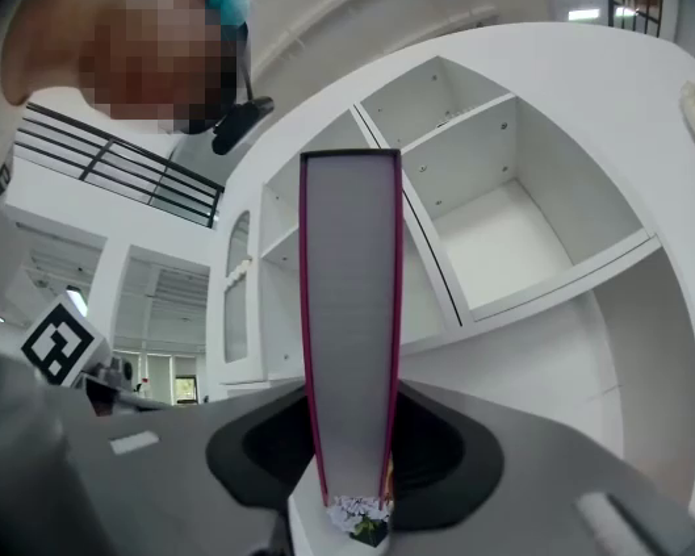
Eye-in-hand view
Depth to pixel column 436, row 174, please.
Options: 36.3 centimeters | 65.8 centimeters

36.3 centimeters

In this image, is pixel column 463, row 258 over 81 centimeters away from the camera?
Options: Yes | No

No

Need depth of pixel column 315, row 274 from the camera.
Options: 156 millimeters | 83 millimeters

83 millimeters

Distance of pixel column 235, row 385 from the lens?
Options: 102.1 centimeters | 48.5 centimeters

48.5 centimeters

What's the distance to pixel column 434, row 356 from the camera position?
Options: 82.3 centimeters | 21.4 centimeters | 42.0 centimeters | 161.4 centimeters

42.0 centimeters

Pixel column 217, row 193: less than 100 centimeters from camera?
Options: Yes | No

No

